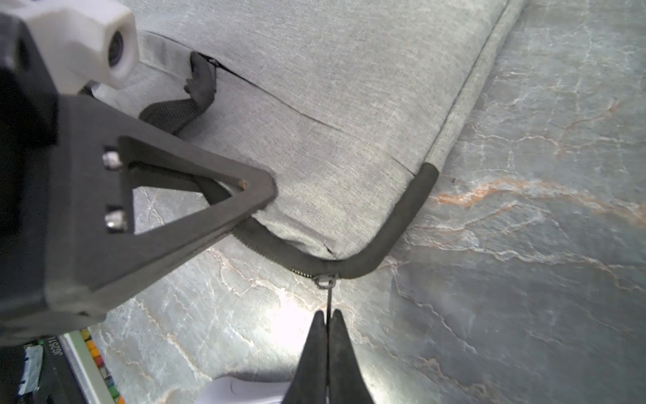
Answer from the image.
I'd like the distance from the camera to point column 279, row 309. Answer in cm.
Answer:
16.0 cm, roughly.
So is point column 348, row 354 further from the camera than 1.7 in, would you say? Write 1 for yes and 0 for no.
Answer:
1
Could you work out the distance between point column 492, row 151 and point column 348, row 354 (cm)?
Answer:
Close to 14.2 cm.
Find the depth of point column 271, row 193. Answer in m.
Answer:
Roughly 0.119 m.
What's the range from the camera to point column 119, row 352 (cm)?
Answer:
19.4 cm from the camera.
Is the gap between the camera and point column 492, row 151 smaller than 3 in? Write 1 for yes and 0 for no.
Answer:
0
